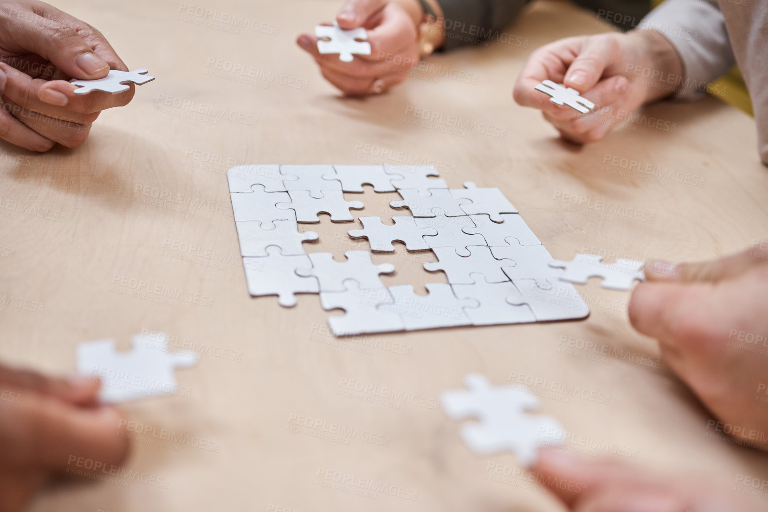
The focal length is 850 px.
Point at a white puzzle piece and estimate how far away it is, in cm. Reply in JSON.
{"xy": [500, 420], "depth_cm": 37.7}
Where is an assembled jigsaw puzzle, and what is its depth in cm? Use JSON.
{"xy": [436, 226], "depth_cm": 51.9}
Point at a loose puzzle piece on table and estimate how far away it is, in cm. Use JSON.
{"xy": [134, 368], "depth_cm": 39.8}
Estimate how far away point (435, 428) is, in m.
0.40
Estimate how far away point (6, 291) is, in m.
0.43
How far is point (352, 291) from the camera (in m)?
0.46
